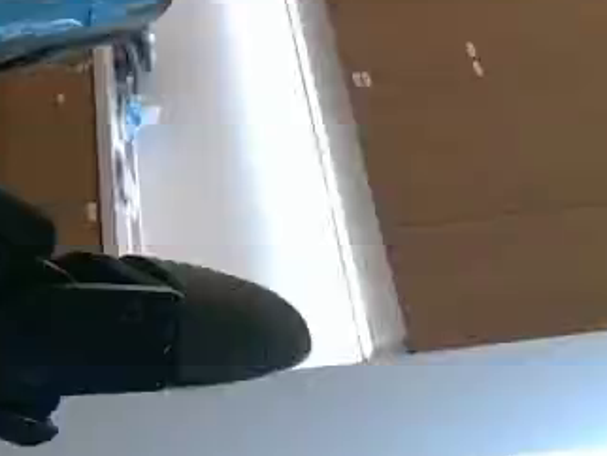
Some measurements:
(1) If you stretched a string from the spot at pixel x=178, y=93 straight to the spot at pixel x=229, y=189, how long would it be? (Unit: centimeters) Return JSON.
Solution: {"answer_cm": 39}
(2) The spot at pixel x=255, y=44 to the spot at pixel x=534, y=330, how far? (Unit: centimeters) Return JSON.
Solution: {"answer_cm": 128}
(3) Which one is closer up, the spot at pixel x=545, y=259 or the spot at pixel x=229, y=189? Return JSON.
Solution: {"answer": "spot at pixel x=545, y=259"}
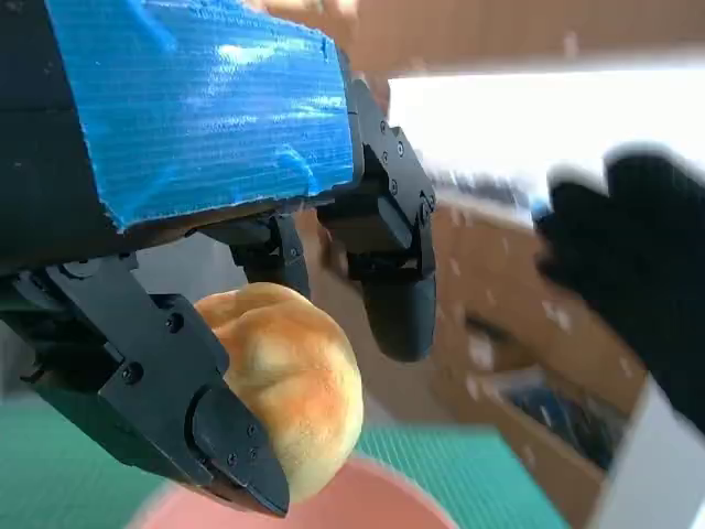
(4) If you stretched a string from the spot at pixel x=151, y=484 straight to the spot at pixel x=431, y=57, how long would it be? (Unit: centimeters) Return JSON.
Solution: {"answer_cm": 251}
(5) The spot at pixel x=572, y=119 to the spot at pixel x=568, y=101, how far? (Unit: centimeters) Return JSON.
Solution: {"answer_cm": 8}
(6) Which one is closer up, the spot at pixel x=431, y=57 or the spot at pixel x=568, y=101? Return JSON.
Solution: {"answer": "spot at pixel x=568, y=101"}
